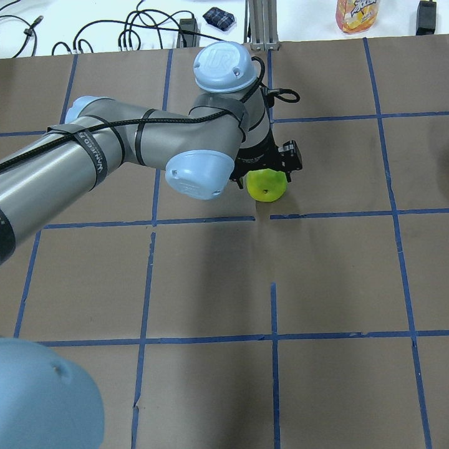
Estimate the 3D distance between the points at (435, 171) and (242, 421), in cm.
61.6
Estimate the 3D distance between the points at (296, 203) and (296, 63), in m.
0.377
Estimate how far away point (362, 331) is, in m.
0.782
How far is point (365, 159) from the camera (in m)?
0.930
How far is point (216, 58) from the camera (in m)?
0.539
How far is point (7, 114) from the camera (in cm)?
103.8
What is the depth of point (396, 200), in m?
0.883
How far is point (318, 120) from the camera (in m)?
0.979
